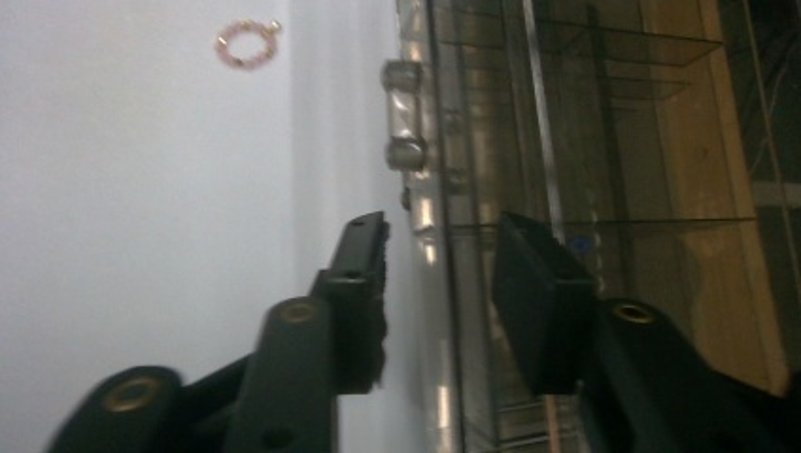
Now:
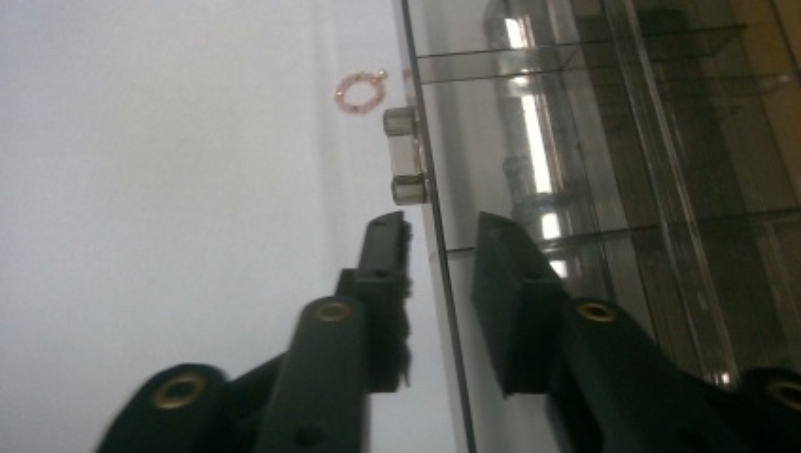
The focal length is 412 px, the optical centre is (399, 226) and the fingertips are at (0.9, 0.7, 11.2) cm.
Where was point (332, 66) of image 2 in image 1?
[215, 8]
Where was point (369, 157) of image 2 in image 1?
[252, 121]
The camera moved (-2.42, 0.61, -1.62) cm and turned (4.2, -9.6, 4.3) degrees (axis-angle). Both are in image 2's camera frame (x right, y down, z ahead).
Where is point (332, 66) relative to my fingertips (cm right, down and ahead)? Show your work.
Match in image 1: (215, 8)
Lens distortion: small
Corrected for the turn = (215, 8) rotated by (-4.2, 9.6, -4.3) degrees = (284, 67)
Shift in x = 284 − 332 = -48 px
Pixels from centre = 284 − 399 = -115 px
Depth = (focal length × move right − pixels from centre × move ahead) / shift = (412 × (-2.42) − (-115) × (-1.62)) / (-48) = (-997.04 − 186.3) / (-48) = -1183.34 / (-48) = 24.7 cm
Right of the camera = (x − centre x) × depth / focal length = (332 − 399) × 24.7 / 412 = -4.0 cm
Down from the camera = (y − centre y) × depth / focal length = (66 − 226) × 24.7 / 412 = -9.6 cm
Offset = (right, down, depth) − fingertips = (-4.0, -9.6, 24.7) − (0.9, 0.7, 11.2) = (-4.9, -10.3, 13.5) cm
Between the fingers? no
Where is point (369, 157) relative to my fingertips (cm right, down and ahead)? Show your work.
Match in image 1: (252, 121)
Lens distortion: small
Corrected for the turn = (252, 121) rotated by (-4.2, 9.6, -4.3) degrees = (322, 165)
Shift in x = 322 − 369 = -47 px
Pixels from centre = 322 − 399 = -77 px
Depth = (focal length × move right − pixels from centre × move ahead) / shift = (412 × (-2.42) − (-77) × (-1.62)) / (-47) = (-997.04 − 124.74) / (-47) = -1121.78 / (-47) = 23.9 cm
Right of the camera = (x − centre x) × depth / focal length = (369 − 399) × 23.9 / 412 = -1.7 cm
Down from the camera = (y − centre y) × depth / focal length = (157 − 226) × 23.9 / 412 = -4.0 cm
Offset = (right, down, depth) − fingertips = (-1.7, -4.0, 23.9) − (0.9, 0.7, 11.2) = (-2.6, -4.7, 12.7) cm
Between the fingers? no
